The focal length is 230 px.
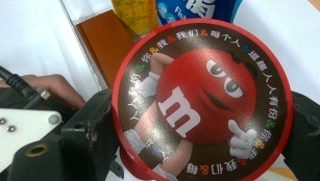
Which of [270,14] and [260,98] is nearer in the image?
[260,98]

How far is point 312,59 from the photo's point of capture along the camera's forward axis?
30.2 centimetres

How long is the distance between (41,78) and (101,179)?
0.574 ft

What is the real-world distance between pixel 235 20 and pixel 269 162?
302mm

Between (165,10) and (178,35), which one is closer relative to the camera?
(178,35)

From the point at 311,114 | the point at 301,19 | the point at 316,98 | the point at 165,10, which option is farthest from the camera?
the point at 301,19

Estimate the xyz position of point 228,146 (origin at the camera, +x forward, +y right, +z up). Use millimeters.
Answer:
(78, 24, -20)

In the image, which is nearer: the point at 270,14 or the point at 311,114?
the point at 311,114

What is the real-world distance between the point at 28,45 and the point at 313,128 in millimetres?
364

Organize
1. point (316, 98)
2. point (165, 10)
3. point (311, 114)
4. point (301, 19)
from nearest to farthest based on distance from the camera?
point (311, 114)
point (165, 10)
point (316, 98)
point (301, 19)

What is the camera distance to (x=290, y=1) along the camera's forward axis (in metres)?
0.344

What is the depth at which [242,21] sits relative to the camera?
0.335 m

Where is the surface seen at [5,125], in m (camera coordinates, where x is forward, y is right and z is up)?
(0.143, -0.094, -0.021)

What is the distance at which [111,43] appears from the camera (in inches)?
10.17

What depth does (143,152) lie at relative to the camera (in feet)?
0.264

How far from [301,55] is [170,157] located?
1.010 ft

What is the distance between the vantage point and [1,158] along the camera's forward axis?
141 millimetres

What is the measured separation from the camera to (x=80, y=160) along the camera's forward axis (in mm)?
70

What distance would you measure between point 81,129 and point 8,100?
12.5 centimetres

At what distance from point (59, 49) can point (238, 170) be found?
0.316m

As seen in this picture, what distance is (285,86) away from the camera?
8.1 cm

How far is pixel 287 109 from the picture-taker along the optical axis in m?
0.079

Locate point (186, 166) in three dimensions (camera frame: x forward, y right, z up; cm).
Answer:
(7.8, 0.9, -2.6)
